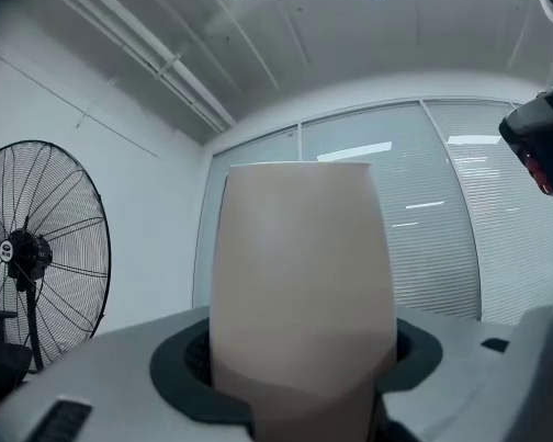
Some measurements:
(1) Of the point at [217, 109] and the point at [228, 316], which is a longer way from the camera?
Solution: The more distant is the point at [217, 109].
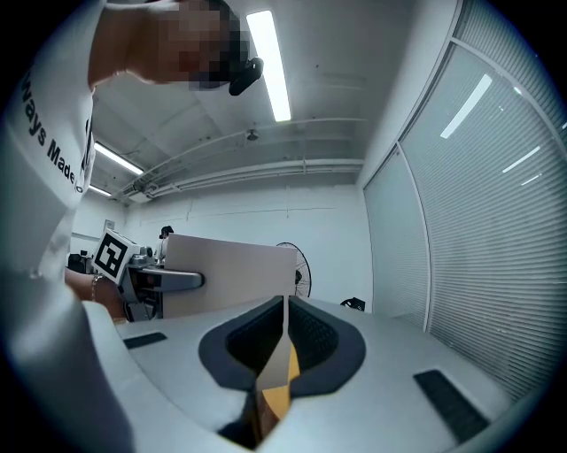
(2) Of the point at [176, 133] and the folder @ [235, 275], which is a longer way from the camera?
Solution: The more distant is the point at [176, 133].
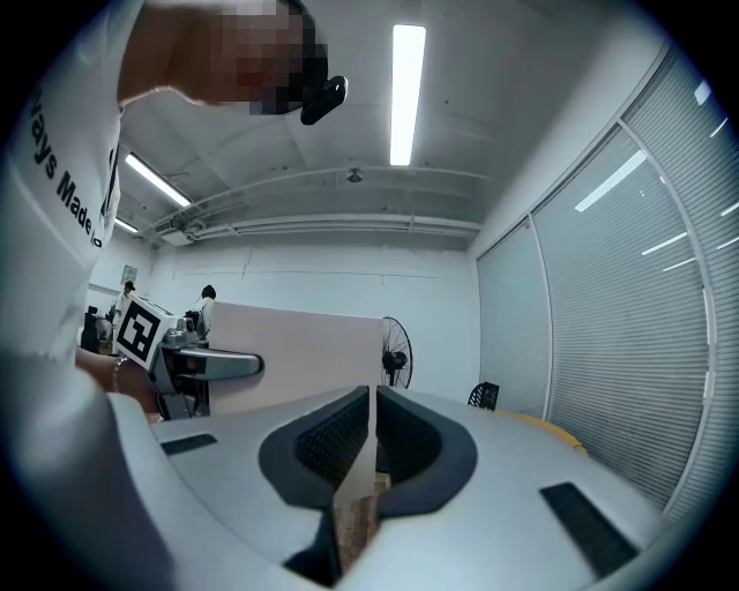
(3) Of the point at [513, 249] and the point at [390, 298], which is a longer way from the camera?
Solution: The more distant is the point at [390, 298].
